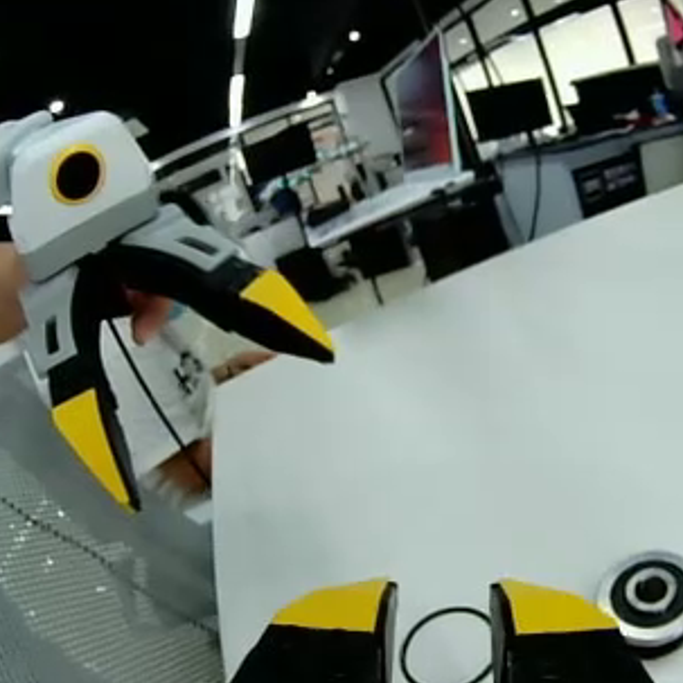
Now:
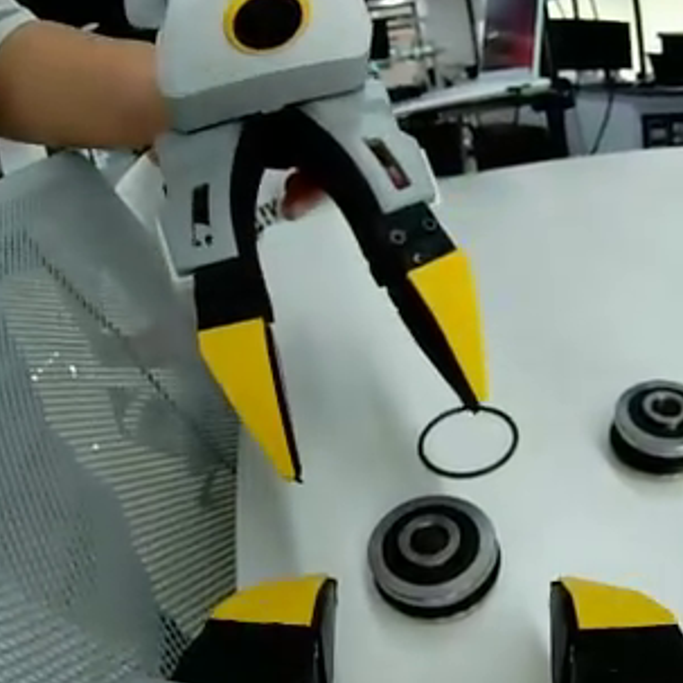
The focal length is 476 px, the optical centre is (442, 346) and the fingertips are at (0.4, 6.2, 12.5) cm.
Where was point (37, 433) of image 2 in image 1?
[33, 680]
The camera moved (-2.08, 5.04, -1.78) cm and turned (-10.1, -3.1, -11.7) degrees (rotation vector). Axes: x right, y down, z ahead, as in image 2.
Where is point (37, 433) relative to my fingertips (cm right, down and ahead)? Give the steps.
Match in image 1: (33, 680)
Lens distortion: too large to triangulate
Depth by eye ≈ 16.0 cm
Right of the camera ≈ -19.0 cm
Down from the camera ≈ 4.1 cm
From the fingertips = (right, down, depth) - fingertips = (-19.0, 4.1, 16.0) - (0.4, 6.2, 12.5) = (-19.4, -2.1, 3.5) cm
Is that point where the fingertips would close? no
